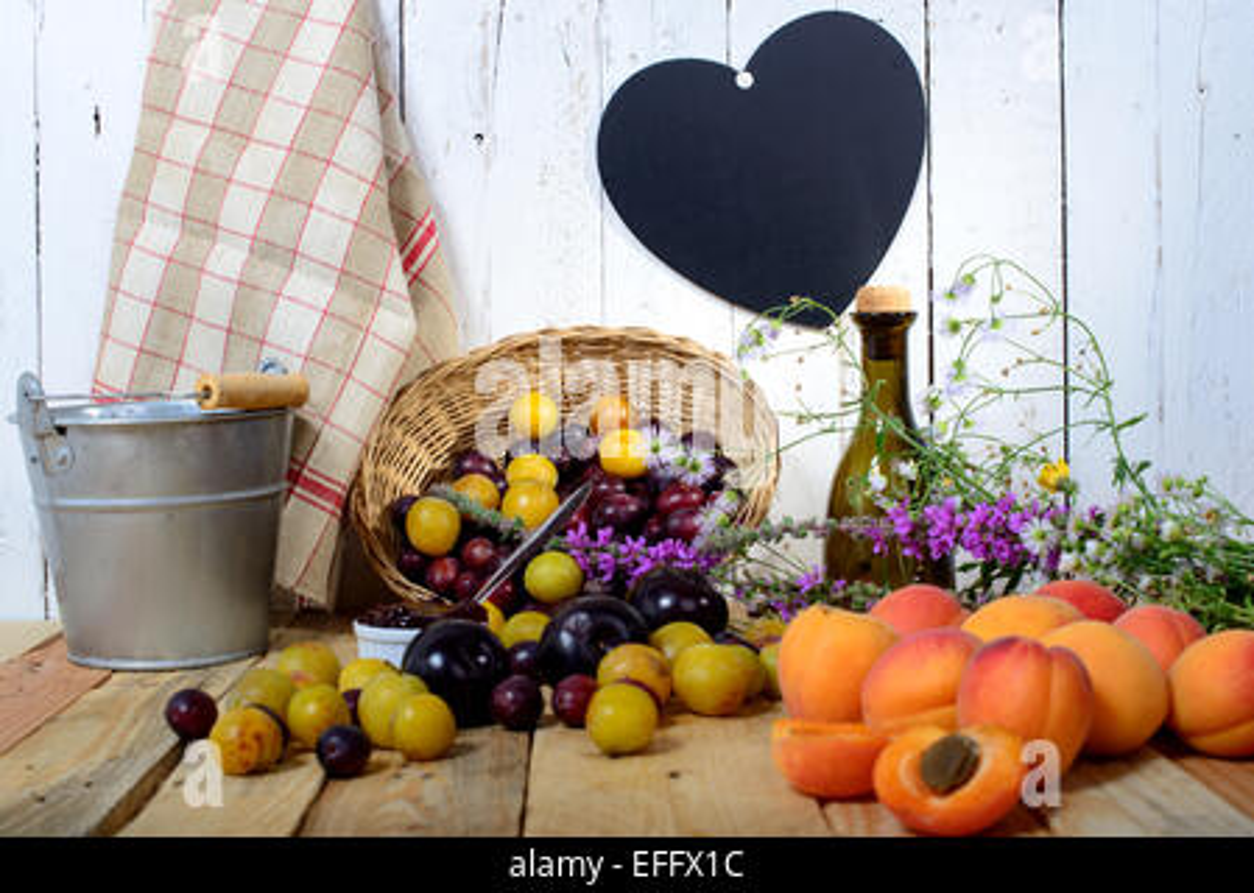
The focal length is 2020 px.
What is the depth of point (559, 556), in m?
1.00
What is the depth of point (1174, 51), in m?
1.20
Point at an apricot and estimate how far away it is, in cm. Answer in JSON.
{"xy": [950, 779], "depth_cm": 71.4}
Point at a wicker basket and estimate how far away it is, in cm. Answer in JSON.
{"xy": [576, 378], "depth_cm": 112.9}
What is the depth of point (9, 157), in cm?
118.1
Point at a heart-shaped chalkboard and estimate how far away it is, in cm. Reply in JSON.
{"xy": [772, 163], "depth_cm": 118.9}
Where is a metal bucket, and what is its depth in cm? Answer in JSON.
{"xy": [157, 526], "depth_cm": 96.8}
